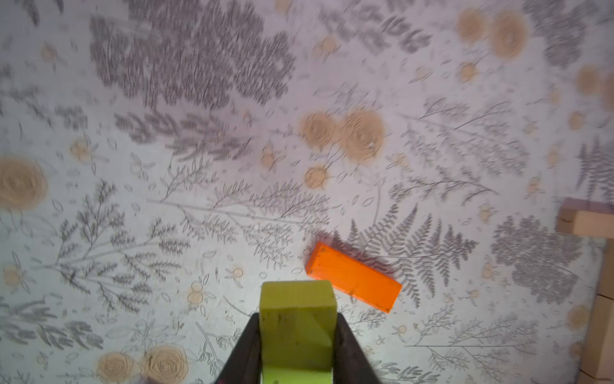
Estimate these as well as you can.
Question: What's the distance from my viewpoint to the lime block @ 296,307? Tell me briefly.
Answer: It's about 7.4 centimetres away.

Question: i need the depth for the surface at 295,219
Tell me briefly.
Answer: About 19.2 centimetres.

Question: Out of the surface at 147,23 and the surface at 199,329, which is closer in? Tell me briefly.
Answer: The surface at 147,23 is closer to the camera.

